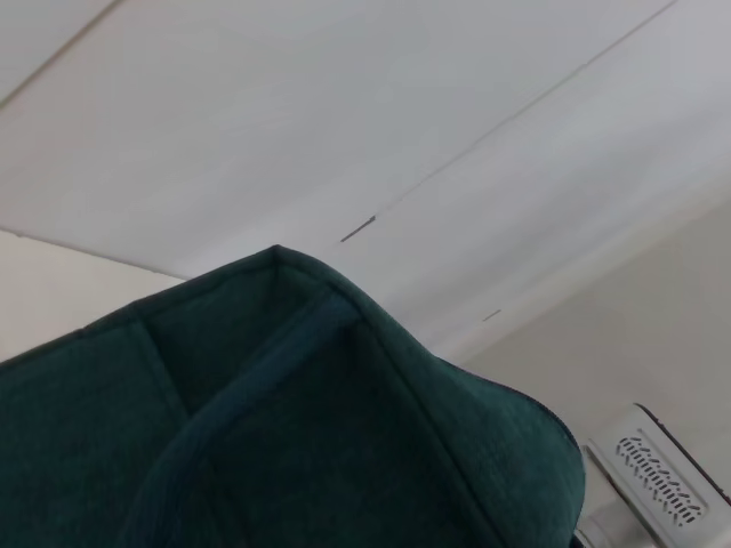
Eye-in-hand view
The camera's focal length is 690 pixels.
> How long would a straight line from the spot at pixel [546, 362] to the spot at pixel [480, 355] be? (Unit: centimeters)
15.2 cm
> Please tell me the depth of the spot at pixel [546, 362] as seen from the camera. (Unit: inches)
63.8 in
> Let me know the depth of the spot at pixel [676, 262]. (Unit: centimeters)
156.3 cm
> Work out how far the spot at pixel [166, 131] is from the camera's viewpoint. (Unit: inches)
16.5 in
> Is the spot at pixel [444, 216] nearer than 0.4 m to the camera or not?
Nope
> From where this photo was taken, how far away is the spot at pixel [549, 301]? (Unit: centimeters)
152.6 cm
